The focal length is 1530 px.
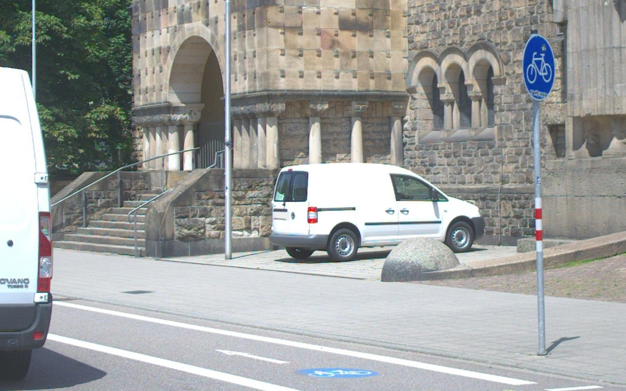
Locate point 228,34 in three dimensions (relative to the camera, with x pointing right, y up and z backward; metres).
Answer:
(-1.95, 3.68, -35.12)

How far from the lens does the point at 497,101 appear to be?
32.7 meters

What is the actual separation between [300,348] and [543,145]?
1603 cm

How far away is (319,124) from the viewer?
33.9m

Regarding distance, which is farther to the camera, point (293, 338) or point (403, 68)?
point (403, 68)

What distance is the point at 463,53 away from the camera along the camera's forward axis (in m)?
33.3

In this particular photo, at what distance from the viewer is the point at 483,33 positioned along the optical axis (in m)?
32.6

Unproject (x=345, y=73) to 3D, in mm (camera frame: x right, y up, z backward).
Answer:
(711, 2677, -33761)

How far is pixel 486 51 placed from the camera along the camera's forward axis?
32.5 metres

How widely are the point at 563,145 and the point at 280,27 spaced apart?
266 inches

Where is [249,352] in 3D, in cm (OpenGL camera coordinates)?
(-64, -156, -1527)

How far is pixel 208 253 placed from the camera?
1268 inches

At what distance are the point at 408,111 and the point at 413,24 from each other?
1.95 meters

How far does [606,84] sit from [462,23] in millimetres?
5677

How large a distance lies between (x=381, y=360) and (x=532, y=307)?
5.18 m

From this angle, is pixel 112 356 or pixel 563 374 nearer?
pixel 563 374

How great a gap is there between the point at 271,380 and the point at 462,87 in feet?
70.2

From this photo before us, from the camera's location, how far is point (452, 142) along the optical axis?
111 feet

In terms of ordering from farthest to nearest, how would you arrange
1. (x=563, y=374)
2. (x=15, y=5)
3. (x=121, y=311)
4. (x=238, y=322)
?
1. (x=15, y=5)
2. (x=121, y=311)
3. (x=238, y=322)
4. (x=563, y=374)

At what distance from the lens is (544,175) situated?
101ft

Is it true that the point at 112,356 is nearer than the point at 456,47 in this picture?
Yes

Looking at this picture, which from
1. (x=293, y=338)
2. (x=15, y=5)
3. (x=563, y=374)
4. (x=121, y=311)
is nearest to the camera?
(x=563, y=374)

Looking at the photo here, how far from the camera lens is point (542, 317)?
1820 cm
